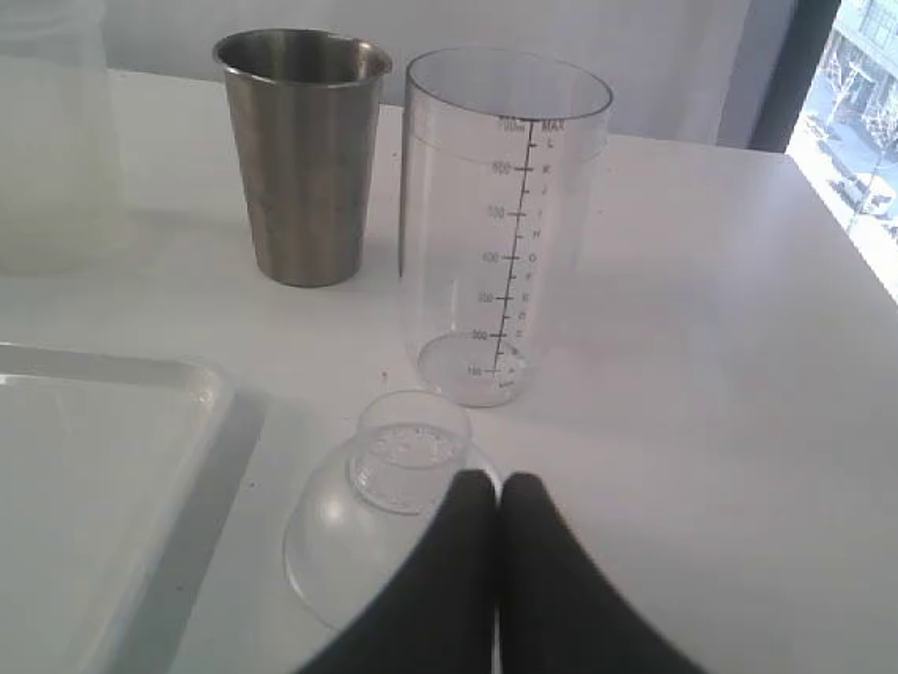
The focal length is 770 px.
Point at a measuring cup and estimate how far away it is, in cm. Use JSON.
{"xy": [503, 125], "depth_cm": 27.9}
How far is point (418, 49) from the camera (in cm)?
73.3
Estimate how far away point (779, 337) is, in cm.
47.4
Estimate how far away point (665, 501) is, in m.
0.35
